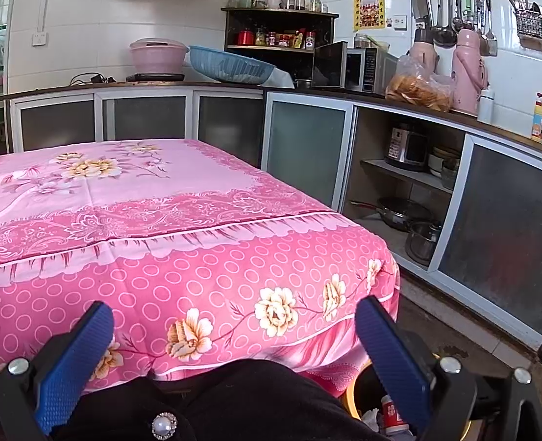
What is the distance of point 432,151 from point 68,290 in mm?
1537

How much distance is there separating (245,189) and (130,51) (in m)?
1.704

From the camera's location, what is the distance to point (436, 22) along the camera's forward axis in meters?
1.214

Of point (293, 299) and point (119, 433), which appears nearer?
point (119, 433)

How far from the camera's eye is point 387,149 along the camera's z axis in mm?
1465

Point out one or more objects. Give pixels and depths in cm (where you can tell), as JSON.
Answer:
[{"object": "pink floral tablecloth", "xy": [117, 237], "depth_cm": 29.5}, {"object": "black garment", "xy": [234, 439], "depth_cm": 17.9}, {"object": "yellow-rimmed bin", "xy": [353, 404]}]

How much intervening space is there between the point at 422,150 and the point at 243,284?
4.476 feet

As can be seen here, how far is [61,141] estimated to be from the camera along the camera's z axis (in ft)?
3.657

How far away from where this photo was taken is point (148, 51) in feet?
4.643

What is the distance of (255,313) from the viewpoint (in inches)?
10.59

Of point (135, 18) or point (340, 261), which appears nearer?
point (340, 261)

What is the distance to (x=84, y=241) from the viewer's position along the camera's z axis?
0.279 meters

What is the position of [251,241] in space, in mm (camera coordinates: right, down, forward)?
(-21, 23, 333)

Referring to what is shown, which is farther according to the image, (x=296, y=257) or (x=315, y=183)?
(x=315, y=183)

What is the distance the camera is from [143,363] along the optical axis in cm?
20.5

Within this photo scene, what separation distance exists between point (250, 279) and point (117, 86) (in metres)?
1.298

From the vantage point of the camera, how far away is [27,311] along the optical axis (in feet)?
0.565

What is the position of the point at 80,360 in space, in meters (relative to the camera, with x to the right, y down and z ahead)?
(-0.057, 0.044, 0.073)
